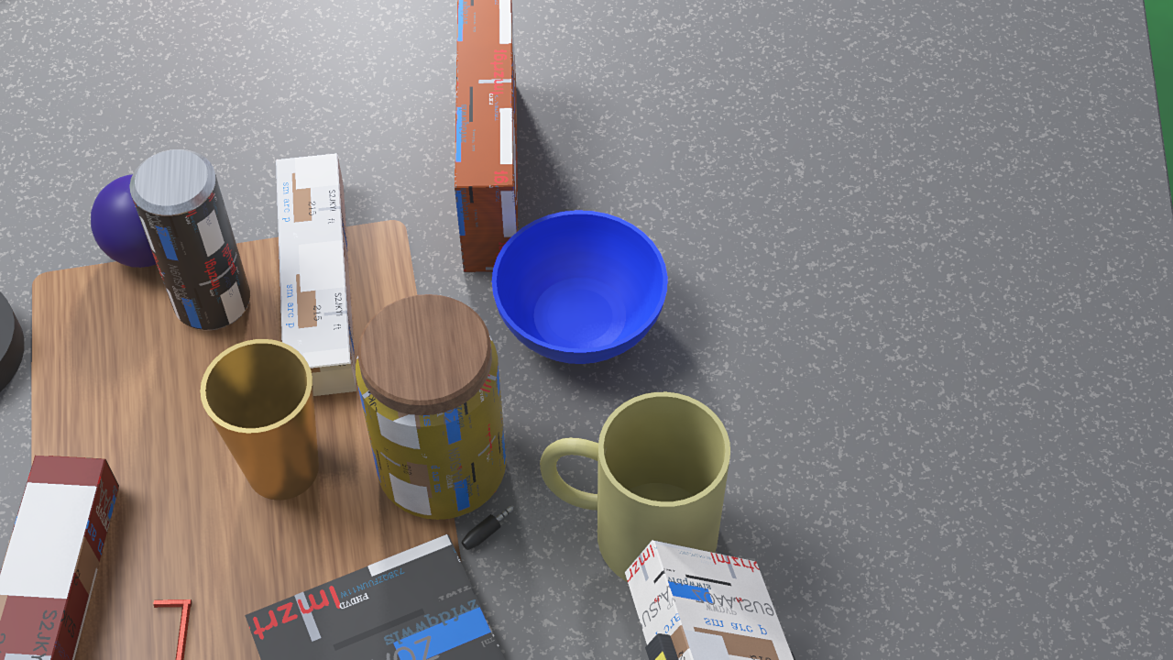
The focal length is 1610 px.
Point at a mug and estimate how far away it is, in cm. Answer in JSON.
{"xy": [651, 467], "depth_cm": 100.8}
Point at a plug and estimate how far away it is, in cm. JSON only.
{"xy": [484, 530], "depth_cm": 100.0}
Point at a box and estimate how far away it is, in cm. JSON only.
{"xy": [486, 131], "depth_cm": 107.3}
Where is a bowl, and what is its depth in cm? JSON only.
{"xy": [579, 286], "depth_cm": 111.2}
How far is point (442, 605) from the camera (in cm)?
97.0
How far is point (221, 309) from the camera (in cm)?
107.6
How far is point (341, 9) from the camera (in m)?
1.270
